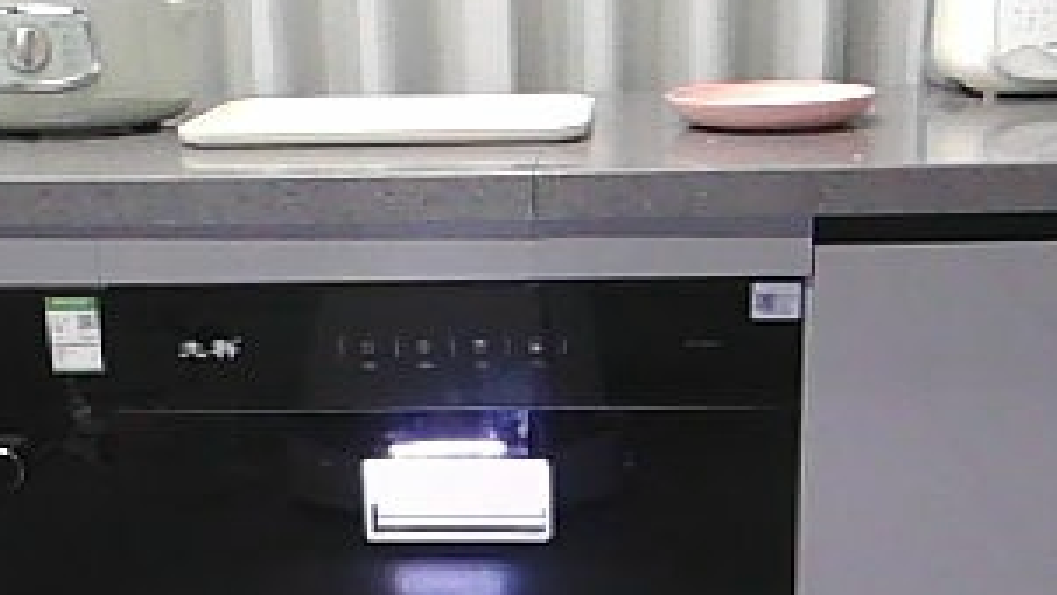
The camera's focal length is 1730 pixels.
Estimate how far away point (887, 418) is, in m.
1.451
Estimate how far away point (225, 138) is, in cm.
156.4
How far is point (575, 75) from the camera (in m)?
2.006
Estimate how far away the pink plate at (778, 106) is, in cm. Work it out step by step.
Actual size ≈ 17.7 cm
Edges: (673, 106), (869, 106)
Size in the image = 869 - 673 = 196 px
Depth = focal length * actual size / size in the image = 1730 * 17.7 / 196 = 156.2 cm
